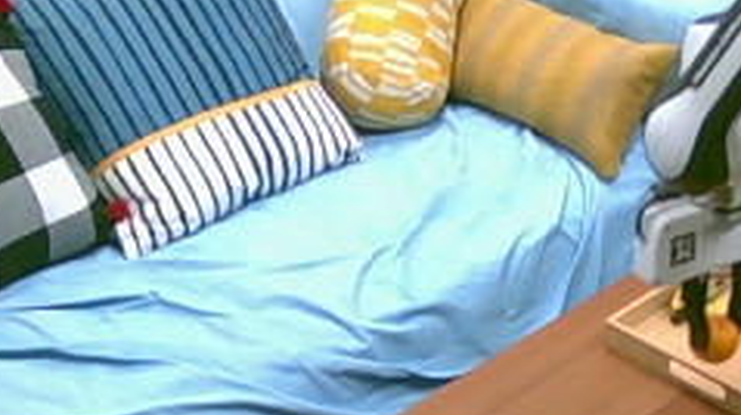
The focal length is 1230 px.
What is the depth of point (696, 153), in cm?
104.9
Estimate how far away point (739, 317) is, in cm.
132.1
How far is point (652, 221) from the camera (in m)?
1.204
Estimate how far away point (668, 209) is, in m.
1.203
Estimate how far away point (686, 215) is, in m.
1.207
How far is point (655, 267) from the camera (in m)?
1.214
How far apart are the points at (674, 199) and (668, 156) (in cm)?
14.4
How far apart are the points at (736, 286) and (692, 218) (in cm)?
12.9
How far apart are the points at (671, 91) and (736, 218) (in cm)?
22.5
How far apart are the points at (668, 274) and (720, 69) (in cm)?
27.4
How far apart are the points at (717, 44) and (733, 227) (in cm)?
28.6
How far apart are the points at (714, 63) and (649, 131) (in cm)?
10.5
